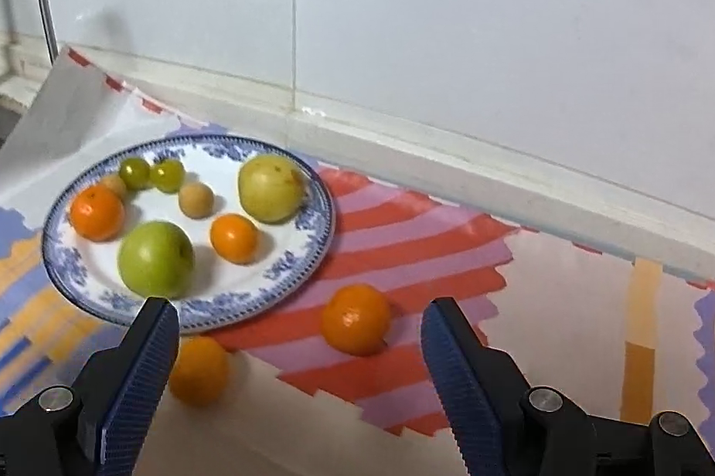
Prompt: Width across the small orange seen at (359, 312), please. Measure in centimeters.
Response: 4 cm

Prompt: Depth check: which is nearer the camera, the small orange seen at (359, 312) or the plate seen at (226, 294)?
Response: the small orange

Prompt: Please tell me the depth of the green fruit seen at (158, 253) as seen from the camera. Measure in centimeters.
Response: 27 cm

